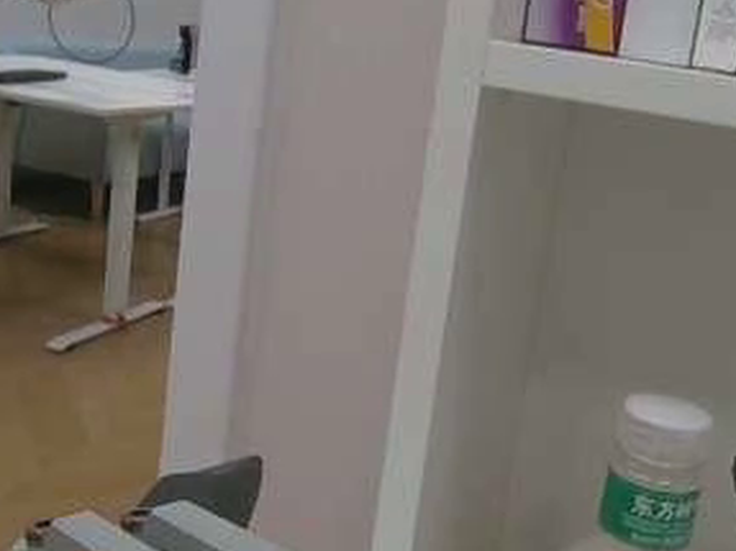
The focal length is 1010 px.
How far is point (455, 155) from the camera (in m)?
0.404
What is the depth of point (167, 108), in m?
3.139
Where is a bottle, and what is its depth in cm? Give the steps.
Pixel: (662, 434)
Endpoints: (607, 473), (695, 507)
Size in pixels = √((695 - 607)² + (507 - 473)²) = 94 px
Physical size ≈ 4.0 cm
Distance from the camera = focal length × physical size / size in pixels = 1010 × 4.0 / 94 = 43.0 cm
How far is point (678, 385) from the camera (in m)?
0.638
